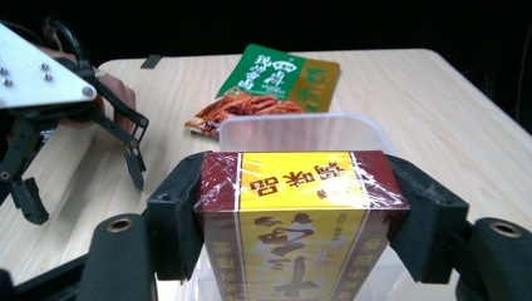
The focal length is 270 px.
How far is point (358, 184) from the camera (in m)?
0.082
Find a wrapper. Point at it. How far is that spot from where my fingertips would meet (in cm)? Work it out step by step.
Where the fingertips would meet: pixel (287, 166), depth ≈ 11.2 cm
Wrapper: pixel (300, 211), depth ≈ 7.6 cm
Ahead = object depth − fingertip depth = 7.6 − 11.2 = -3.6 cm
Right of the fingertips ≈ 0.1 cm
Down from the fingertips ≈ 1.0 cm
Distance = √(ahead² + right² + down²) = √((-3.6)² + 0.1² + 1.0²) = 3.7 cm
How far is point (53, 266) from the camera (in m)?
0.225
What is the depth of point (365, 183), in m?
0.083
